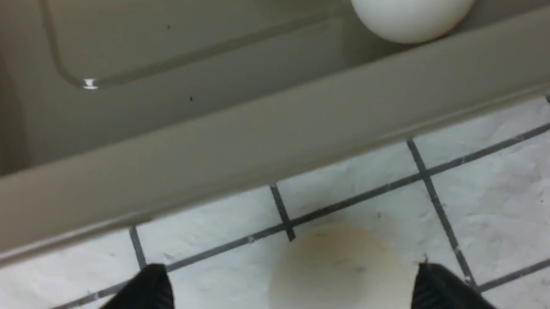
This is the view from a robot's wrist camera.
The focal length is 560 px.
1. Taking 10cm as the threshold, is the white black-gridded tablecloth located at (531, 201) beyond it from the camera? Yes or no?
Yes.
2. Point (219, 175) — depth (cm)?
About 9.5cm.
3. Which lies at the greater depth: point (494, 6) or point (315, 160)?
Point (494, 6).
4. Depth-wise, point (269, 158) or point (237, 59): which comes first?
Point (269, 158).
5. Point (275, 155) is how far from the camera (cm)?
About 9.5cm.
6. From where this photo was taken, how far away is point (18, 219) (cm)?
About 9.4cm.
7. How far from point (219, 175) is point (269, 158) (cm)?
About 0.9cm.
